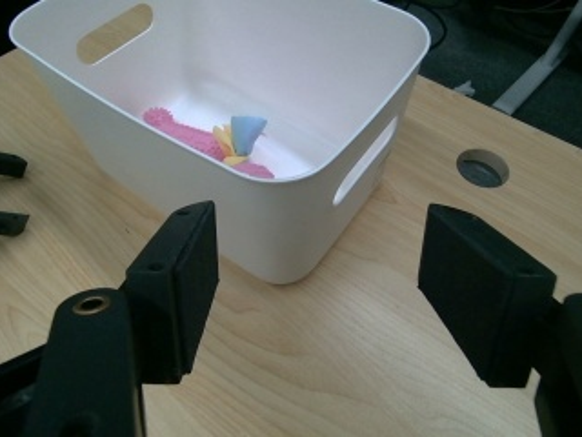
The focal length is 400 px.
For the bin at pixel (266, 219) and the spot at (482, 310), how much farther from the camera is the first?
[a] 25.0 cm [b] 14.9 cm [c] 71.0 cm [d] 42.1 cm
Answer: [b]
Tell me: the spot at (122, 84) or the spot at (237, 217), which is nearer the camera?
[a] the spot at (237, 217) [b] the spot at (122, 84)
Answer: [a]
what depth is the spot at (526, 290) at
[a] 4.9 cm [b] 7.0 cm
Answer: [b]
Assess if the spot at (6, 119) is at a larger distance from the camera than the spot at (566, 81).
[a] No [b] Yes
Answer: [a]
